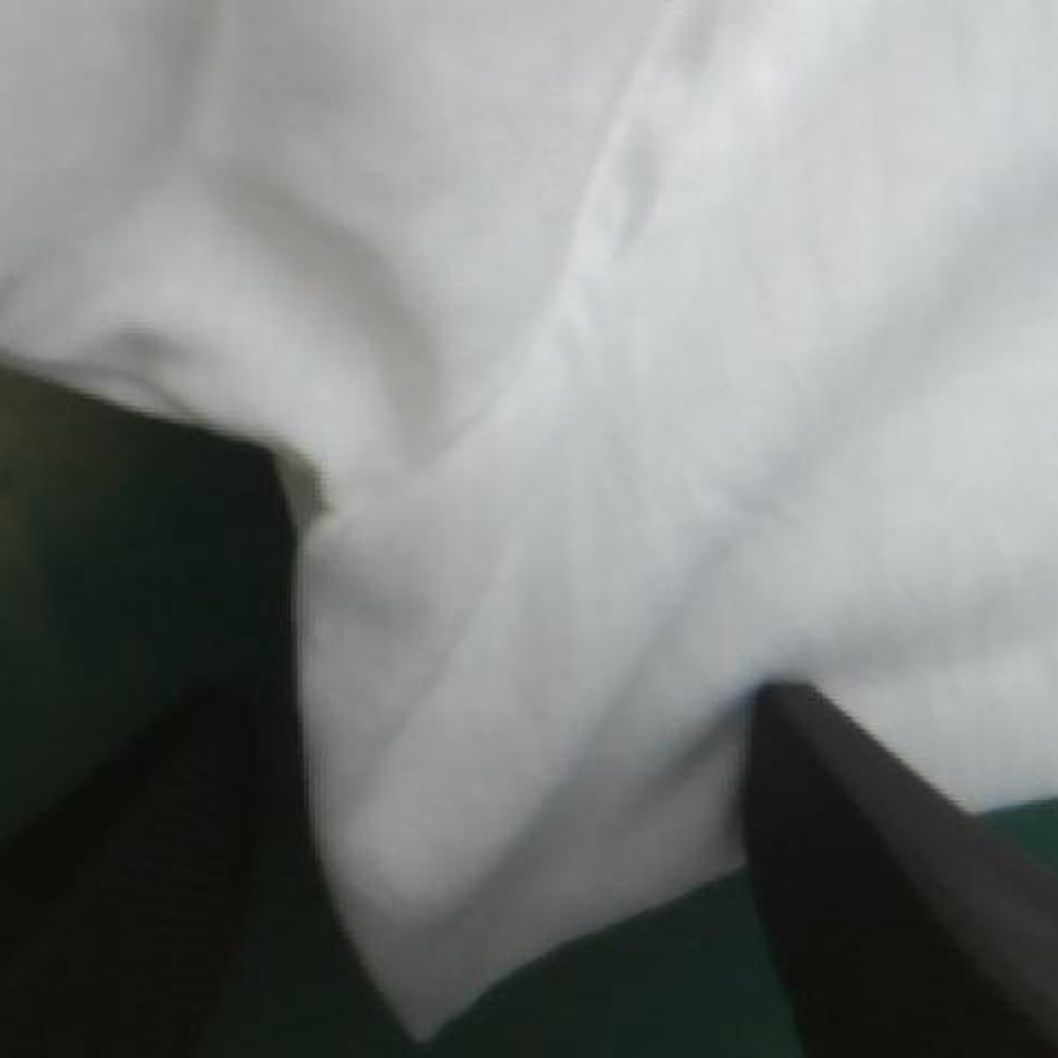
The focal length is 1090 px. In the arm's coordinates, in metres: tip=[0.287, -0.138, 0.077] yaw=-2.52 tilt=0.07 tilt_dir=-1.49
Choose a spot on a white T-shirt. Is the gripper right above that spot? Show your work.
White T-shirt: at (728, 331)
Where the gripper would land: (512, 760)
Gap right in the picture ≈ 0.022 m
Gap up in the picture ≈ 0.047 m
Picture right, in the arm's axes = (cos(yaw), sin(yaw)) = (cos(-2.52), sin(-2.52)) = (-0.813, -0.582)
Picture up, in the arm's axes = (-sin(yaw), cos(yaw)) = (0.582, -0.813)
Move = gap right × picture right + gap up × picture up = 0.022 × (-0.813, -0.582) + 0.047 × (0.582, -0.813) = (0.009, -0.051) m
Goal = tip + move = (0.287, -0.138) + (0.009, -0.051) = (0.296, -0.189) m
Distance to move = √(0.009² + (-0.051)²) = 0.052 m
Lined up (within 0.02 m)? 0.052 ≥ 0.02, so no
